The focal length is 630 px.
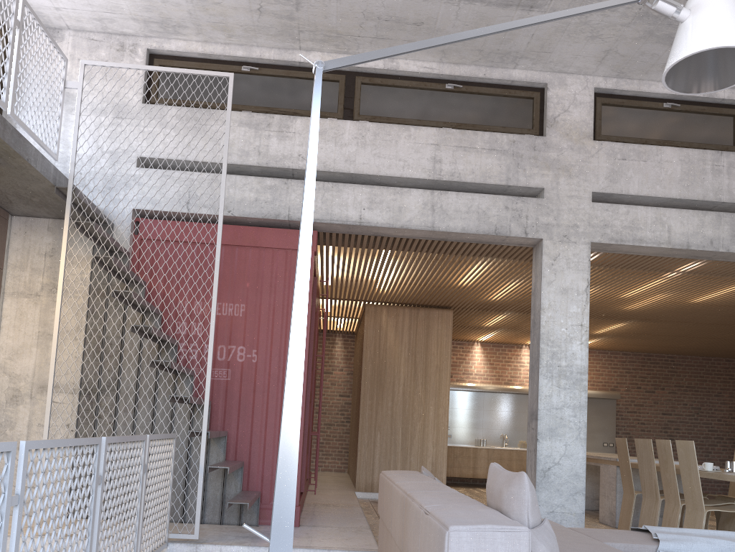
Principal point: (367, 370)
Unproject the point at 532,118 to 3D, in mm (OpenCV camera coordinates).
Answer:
(1822, -2792, 6962)

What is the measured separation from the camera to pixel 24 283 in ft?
20.8

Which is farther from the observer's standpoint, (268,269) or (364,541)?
(268,269)

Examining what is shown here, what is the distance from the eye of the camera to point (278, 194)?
21.6 ft

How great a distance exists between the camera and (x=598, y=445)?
14197 millimetres

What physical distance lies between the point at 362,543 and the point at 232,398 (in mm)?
2034

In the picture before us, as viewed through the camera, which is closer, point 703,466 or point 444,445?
point 703,466

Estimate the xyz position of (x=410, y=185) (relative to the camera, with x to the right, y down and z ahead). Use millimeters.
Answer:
(469, -2038, 6910)

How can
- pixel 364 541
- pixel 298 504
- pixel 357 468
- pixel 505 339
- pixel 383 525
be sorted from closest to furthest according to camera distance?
1. pixel 383 525
2. pixel 364 541
3. pixel 298 504
4. pixel 357 468
5. pixel 505 339

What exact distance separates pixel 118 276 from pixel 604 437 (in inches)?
452

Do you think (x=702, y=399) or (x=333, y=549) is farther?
(x=702, y=399)

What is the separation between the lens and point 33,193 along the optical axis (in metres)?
5.72

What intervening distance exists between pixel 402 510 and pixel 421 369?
6.87 meters

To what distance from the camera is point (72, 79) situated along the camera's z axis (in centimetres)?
656

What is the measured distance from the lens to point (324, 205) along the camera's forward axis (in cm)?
662

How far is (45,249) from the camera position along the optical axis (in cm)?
640

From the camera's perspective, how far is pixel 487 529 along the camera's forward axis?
2.42 meters

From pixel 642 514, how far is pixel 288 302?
4.68 meters

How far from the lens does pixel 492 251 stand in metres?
7.32

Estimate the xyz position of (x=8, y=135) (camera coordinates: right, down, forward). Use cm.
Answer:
(-267, -175, 468)

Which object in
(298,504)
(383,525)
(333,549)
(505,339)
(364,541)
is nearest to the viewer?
(383,525)

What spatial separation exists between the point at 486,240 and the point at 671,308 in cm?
462

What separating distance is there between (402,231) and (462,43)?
1985mm
